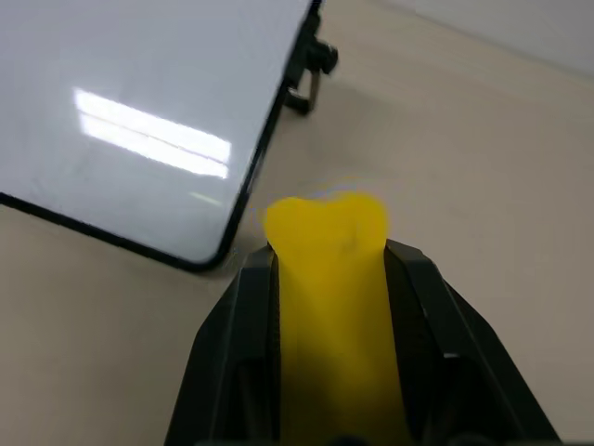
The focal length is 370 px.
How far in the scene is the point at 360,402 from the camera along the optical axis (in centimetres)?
7.5

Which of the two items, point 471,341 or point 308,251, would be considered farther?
point 308,251

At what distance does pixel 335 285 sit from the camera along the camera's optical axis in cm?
8.8

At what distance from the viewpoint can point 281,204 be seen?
99mm

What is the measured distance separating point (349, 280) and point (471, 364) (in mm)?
34

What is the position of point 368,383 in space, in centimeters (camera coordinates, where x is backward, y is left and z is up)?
(-7.7, -1.6, -3.4)

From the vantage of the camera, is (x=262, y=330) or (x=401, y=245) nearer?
(x=262, y=330)

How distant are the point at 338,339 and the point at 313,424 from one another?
18mm

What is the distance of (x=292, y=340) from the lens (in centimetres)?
8.3

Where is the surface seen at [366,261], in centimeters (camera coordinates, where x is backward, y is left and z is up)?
(-9.1, -1.8, -1.0)

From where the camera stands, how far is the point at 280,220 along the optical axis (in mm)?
97

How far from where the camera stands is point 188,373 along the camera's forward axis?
0.062 meters

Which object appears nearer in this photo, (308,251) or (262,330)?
(262,330)

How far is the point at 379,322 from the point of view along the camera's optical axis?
83 mm

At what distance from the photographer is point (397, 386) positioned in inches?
3.00

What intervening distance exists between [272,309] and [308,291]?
0.016 metres

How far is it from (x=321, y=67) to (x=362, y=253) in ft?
0.329

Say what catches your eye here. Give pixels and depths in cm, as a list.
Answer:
- black knob [321, 60]: 15.7 cm
- yellow eraser [330, 279]: 8.9 cm
